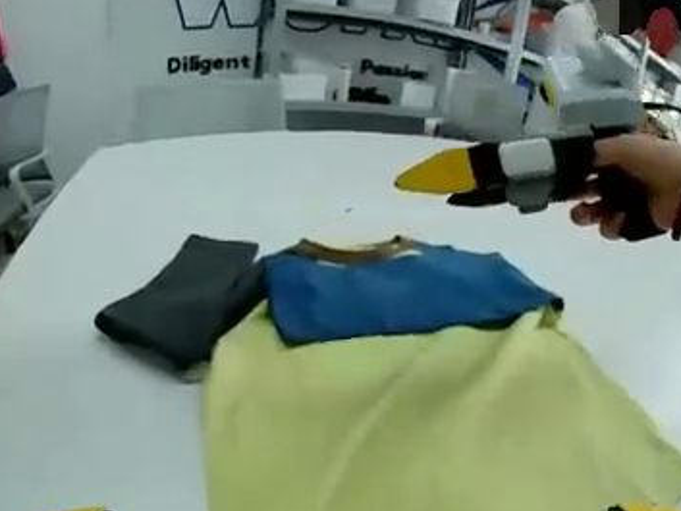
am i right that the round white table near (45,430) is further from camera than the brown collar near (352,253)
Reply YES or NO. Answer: NO
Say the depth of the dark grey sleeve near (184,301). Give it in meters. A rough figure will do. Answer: approx. 0.33 metres
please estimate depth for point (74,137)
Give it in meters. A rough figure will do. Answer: approx. 2.09 metres
